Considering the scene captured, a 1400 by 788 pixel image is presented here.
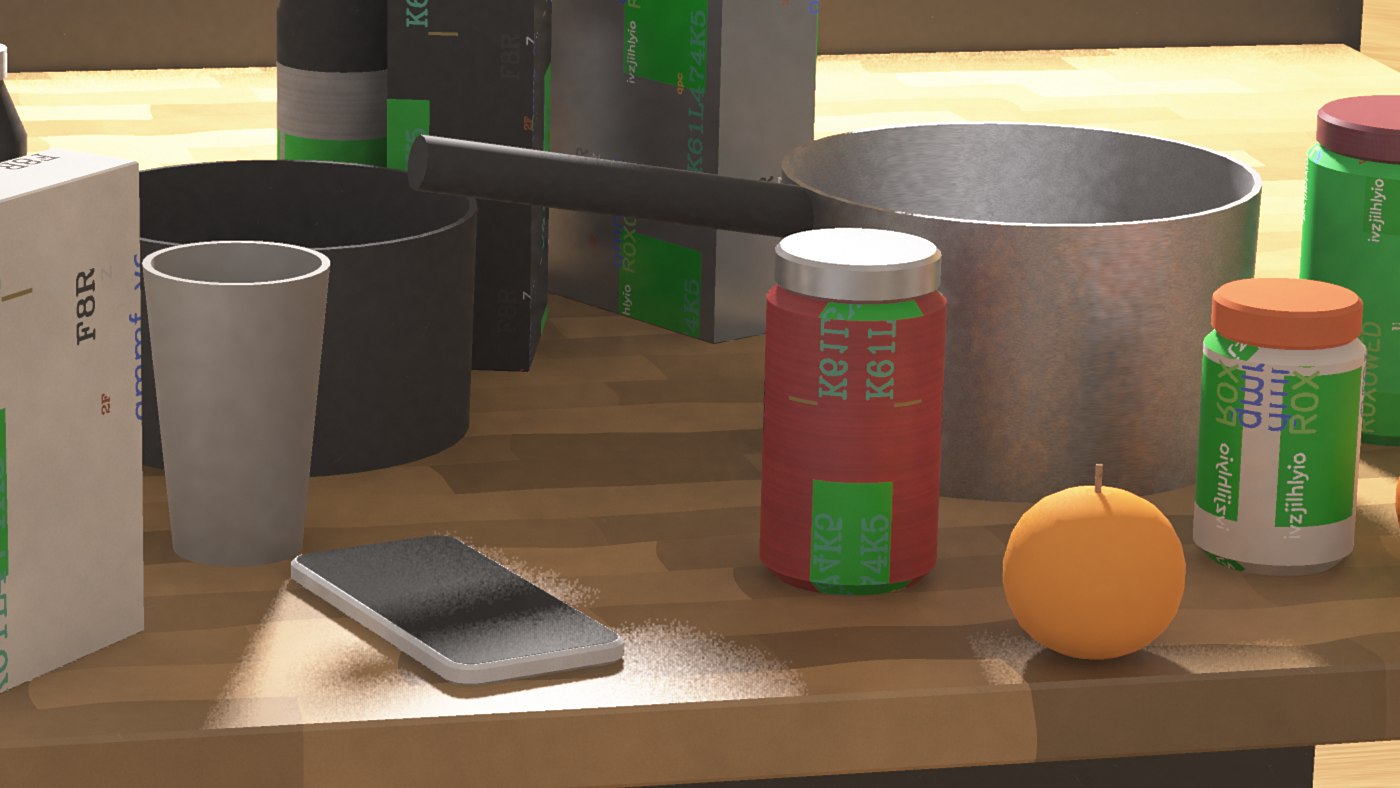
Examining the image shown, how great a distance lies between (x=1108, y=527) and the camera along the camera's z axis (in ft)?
5.037

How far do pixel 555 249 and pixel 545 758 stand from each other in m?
0.589

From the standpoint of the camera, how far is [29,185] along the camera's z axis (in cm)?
147.9

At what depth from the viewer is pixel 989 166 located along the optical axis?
1910 millimetres

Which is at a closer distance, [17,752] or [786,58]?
[17,752]

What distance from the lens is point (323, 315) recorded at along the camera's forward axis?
1.639 m

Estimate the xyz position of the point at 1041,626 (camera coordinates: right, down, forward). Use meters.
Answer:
(0.121, 0.083, 1.545)

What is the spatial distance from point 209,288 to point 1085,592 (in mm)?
343

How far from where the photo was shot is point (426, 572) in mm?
1616

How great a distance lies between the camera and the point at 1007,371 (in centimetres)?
173.4

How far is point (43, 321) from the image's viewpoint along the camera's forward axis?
1487 millimetres

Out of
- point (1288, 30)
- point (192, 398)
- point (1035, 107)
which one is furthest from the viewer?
point (1288, 30)

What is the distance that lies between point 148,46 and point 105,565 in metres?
1.058

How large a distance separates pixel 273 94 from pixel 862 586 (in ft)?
3.160

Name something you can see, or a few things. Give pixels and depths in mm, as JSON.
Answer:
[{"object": "phone", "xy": [456, 610], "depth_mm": 1573}, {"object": "jar", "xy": [1280, 426], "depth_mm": 1642}]

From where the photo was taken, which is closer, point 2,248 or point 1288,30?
point 2,248

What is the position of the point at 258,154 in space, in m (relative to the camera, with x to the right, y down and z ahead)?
(-0.238, -0.129, 2.345)

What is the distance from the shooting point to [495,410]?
1.863 metres
